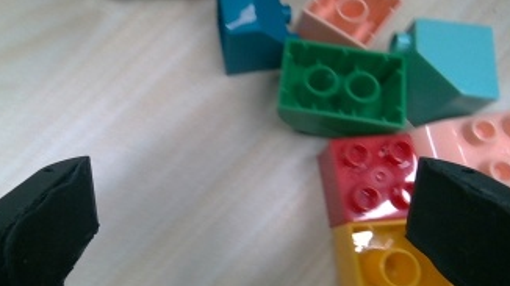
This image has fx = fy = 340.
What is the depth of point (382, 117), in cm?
13.4
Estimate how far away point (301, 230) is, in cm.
13.8
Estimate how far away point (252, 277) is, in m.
0.133
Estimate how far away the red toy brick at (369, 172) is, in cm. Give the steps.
Actual span ≈ 3.1 cm
Opposite edges: (365, 137), (375, 219)
Apparent span = √((375 - 365)² + (219 - 137)²) = 83 px
Depth = focal length · actual span / apparent span = 340 · 3.1 / 83 = 12.7 cm
